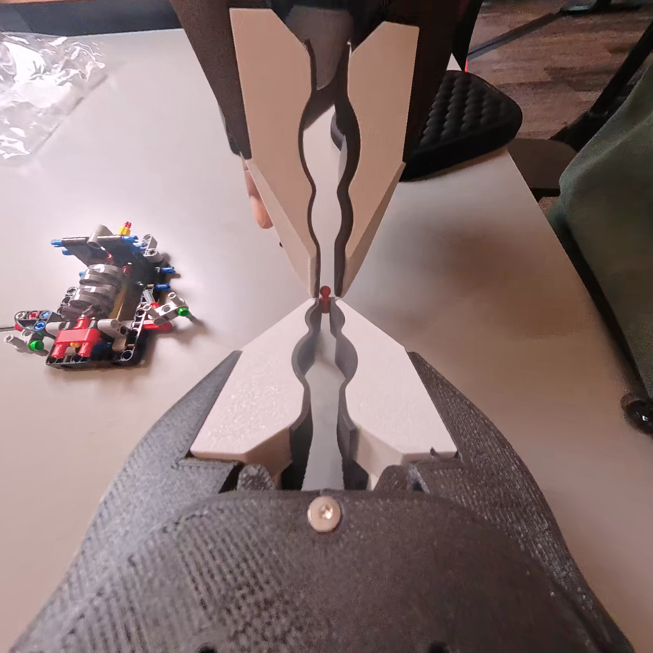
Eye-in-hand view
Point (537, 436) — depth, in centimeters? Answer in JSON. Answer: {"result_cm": 15.7}
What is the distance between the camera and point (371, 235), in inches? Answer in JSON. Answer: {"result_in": 5.0}
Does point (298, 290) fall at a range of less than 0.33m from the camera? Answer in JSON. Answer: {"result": true}
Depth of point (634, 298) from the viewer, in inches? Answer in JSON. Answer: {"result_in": 6.2}
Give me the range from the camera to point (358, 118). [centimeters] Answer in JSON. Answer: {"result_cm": 10.3}
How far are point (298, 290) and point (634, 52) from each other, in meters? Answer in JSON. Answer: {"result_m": 0.711}
